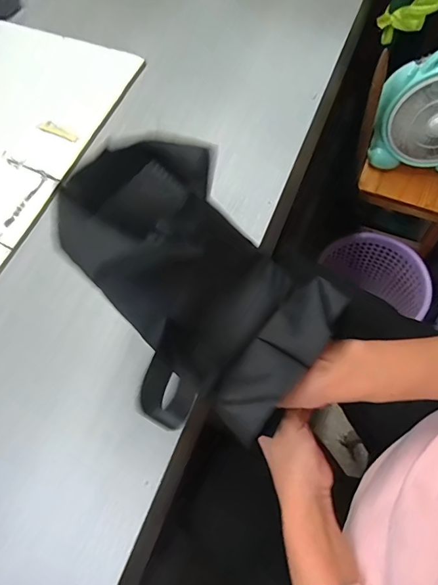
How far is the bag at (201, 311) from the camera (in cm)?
33.6
